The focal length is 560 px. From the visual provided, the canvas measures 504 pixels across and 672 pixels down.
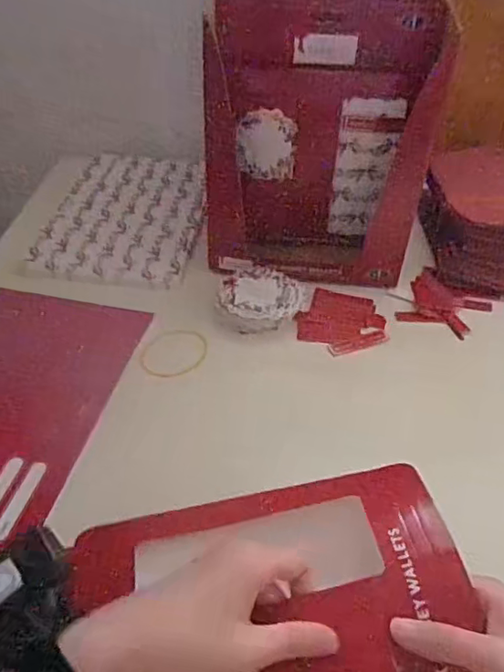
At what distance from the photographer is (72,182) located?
71.6 cm

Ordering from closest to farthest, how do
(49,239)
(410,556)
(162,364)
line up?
(410,556), (162,364), (49,239)

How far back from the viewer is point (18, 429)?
0.449 m

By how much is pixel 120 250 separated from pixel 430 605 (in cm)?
47.1

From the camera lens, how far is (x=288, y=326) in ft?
1.774

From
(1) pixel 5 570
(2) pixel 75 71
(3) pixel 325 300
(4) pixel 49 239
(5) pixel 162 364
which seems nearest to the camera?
(1) pixel 5 570

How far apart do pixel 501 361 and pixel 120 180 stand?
1.650ft

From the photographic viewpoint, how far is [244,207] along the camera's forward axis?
23.06 inches

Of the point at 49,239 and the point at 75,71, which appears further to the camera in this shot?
the point at 75,71

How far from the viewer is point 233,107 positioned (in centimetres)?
54.2

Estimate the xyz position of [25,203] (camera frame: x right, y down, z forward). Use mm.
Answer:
(-271, -158, 682)

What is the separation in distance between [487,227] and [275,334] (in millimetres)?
258

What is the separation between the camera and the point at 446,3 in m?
0.638

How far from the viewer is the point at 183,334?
53.4 cm

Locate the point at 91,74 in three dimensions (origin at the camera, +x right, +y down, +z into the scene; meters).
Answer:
(-0.198, -0.322, 0.714)

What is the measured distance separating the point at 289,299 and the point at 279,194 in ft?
0.409

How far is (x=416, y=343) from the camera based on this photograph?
532mm

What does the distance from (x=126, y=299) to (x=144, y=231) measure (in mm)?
119

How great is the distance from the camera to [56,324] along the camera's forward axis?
515 mm

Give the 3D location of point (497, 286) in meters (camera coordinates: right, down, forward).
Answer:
(0.254, -0.051, 0.589)

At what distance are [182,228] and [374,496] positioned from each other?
1.353 ft

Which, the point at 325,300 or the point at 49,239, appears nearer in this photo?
the point at 325,300
